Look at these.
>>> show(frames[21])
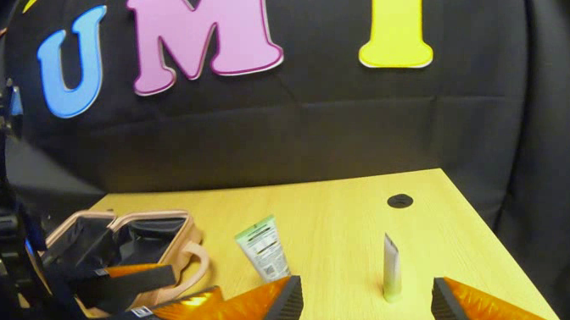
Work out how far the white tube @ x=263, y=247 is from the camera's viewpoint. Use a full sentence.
The distance from the camera to the white tube @ x=263, y=247 is 31.1 centimetres.

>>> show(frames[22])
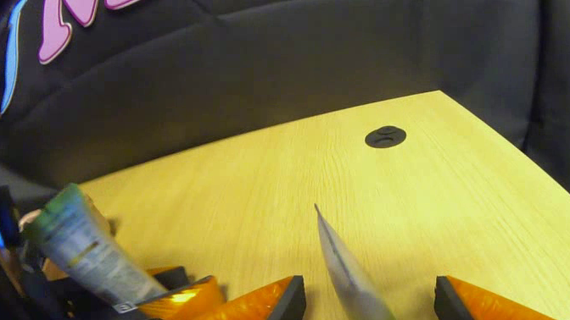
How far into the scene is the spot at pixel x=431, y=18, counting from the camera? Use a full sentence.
Measured from the camera, the spot at pixel x=431, y=18 is 32.3 centimetres away.

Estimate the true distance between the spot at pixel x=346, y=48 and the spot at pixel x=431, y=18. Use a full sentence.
The spot at pixel x=346, y=48 and the spot at pixel x=431, y=18 sit about 14.8 centimetres from each other.

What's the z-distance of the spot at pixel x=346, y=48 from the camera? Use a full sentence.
By my estimate, the spot at pixel x=346, y=48 is 37.2 centimetres from the camera.

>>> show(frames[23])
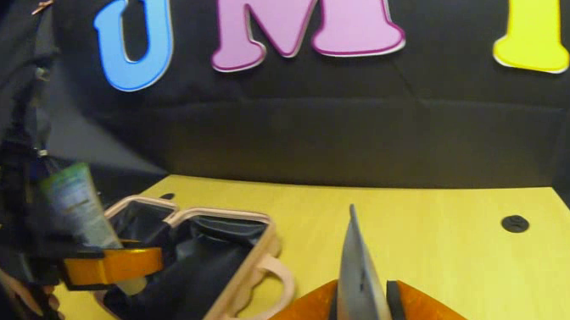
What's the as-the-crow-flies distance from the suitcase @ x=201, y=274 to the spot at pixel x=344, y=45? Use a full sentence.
The distance separating the suitcase @ x=201, y=274 and the spot at pixel x=344, y=45 is roughly 49.1 centimetres.

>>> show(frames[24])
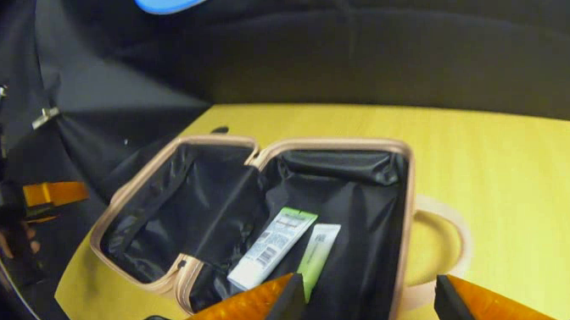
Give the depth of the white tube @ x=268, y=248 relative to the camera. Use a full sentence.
The white tube @ x=268, y=248 sits 31.5 centimetres from the camera.

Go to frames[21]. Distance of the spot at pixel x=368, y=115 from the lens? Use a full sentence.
Looking through the camera, the spot at pixel x=368, y=115 is about 55.9 centimetres away.

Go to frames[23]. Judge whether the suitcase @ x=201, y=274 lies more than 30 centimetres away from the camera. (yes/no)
yes

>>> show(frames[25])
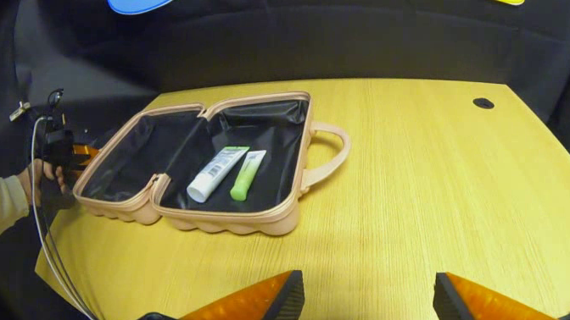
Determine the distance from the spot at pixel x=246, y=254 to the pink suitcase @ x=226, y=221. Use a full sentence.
A string stretched from the spot at pixel x=246, y=254 to the pink suitcase @ x=226, y=221 would measure 5.8 centimetres.

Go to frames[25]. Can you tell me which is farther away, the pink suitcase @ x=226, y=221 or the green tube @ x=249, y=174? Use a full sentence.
Between the green tube @ x=249, y=174 and the pink suitcase @ x=226, y=221, the one that lies farther from the camera is the green tube.

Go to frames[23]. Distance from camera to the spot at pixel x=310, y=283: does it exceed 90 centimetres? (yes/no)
no

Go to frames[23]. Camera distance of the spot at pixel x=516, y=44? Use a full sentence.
The spot at pixel x=516, y=44 sits 28.3 centimetres from the camera.

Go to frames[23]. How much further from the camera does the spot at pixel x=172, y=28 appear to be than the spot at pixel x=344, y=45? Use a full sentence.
Depth-wise, the spot at pixel x=172, y=28 exceeds the spot at pixel x=344, y=45 by 8.4 centimetres.

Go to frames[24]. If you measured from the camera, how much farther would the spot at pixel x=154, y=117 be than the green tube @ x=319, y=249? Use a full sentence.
Along the optical axis, the spot at pixel x=154, y=117 lies beyond the green tube @ x=319, y=249 by 40.3 centimetres.

